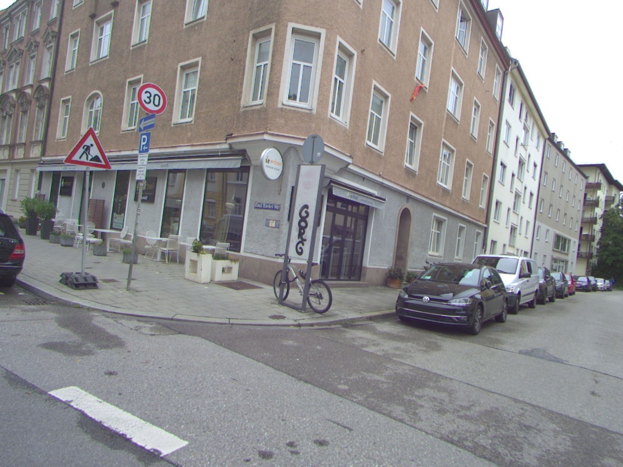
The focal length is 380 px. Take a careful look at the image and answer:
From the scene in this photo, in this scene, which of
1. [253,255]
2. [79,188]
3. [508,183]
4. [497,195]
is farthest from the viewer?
[508,183]

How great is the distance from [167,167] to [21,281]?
6.59 metres

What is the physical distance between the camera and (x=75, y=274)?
29.5 ft

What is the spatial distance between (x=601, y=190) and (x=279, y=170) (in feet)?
248

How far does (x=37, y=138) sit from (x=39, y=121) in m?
0.95

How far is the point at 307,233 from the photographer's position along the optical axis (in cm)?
795

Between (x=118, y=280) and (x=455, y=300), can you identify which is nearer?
(x=455, y=300)

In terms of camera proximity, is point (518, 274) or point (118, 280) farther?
point (518, 274)

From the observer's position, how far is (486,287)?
848cm

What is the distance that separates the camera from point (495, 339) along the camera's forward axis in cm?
764

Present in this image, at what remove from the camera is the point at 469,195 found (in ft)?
71.9

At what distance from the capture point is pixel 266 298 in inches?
337

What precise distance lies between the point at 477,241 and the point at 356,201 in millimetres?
15440

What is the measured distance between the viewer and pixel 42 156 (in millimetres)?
21877

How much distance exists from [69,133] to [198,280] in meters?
15.1

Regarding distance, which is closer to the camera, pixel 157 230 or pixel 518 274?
pixel 518 274

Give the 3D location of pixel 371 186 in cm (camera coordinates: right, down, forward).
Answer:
(212, -159, 1352)

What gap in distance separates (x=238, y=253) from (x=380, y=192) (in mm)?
5761

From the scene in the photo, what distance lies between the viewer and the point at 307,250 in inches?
313

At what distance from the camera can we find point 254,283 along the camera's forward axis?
10.3 meters

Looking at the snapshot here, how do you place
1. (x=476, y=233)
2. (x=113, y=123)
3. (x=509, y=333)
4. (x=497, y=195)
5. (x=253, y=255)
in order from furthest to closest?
(x=497, y=195) → (x=476, y=233) → (x=113, y=123) → (x=253, y=255) → (x=509, y=333)

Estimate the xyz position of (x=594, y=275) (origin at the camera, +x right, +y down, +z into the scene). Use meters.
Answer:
(46.72, 6.69, 61.57)

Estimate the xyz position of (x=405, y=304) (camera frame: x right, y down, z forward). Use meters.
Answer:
(2.02, 1.47, 8.14)
